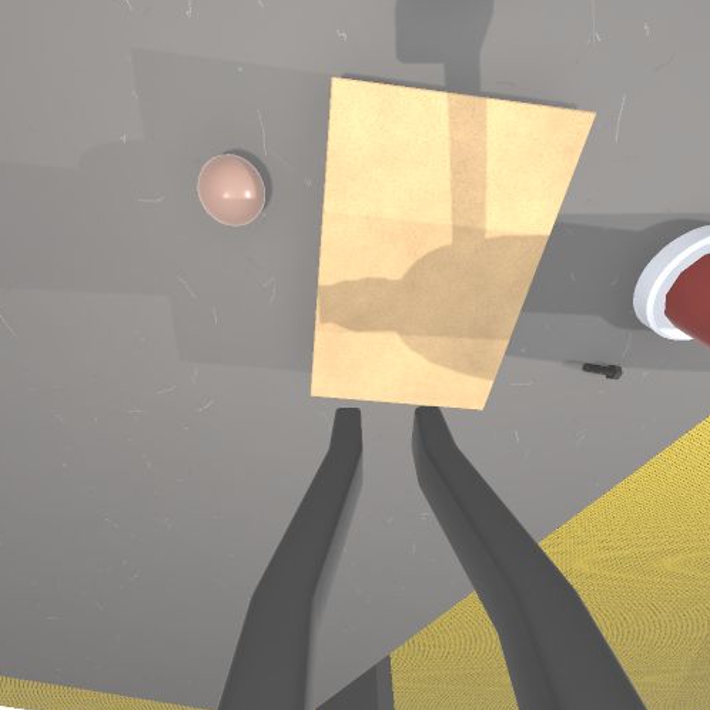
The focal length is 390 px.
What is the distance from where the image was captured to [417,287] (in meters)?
0.264

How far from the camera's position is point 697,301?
27.9 centimetres

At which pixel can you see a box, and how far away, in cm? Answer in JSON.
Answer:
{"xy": [432, 237], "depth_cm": 24.7}

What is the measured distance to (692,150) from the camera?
0.897 ft

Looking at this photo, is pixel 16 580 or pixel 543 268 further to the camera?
pixel 16 580

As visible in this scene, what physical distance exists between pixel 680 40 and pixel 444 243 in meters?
0.181

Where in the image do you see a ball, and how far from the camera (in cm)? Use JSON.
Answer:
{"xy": [231, 190], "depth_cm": 24.0}

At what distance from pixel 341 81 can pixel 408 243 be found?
0.092 meters

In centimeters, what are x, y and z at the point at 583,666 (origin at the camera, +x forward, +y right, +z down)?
(7.3, 4.4, 6.0)

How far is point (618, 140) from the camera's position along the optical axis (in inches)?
10.60

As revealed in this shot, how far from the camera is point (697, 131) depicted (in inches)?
10.55

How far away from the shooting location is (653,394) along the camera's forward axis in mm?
380

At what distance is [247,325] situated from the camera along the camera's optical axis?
333 millimetres

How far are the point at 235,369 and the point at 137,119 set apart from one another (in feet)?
0.647

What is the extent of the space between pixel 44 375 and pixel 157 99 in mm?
266

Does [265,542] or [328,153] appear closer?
[328,153]

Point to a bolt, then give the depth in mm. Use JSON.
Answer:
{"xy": [606, 371], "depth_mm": 354}

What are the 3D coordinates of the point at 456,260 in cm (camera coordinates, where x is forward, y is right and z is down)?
(25.5, 6.6, -6.1)

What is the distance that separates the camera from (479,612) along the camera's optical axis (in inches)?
84.33

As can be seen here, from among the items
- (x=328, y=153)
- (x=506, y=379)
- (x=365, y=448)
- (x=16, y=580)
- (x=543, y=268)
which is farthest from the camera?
(x=16, y=580)
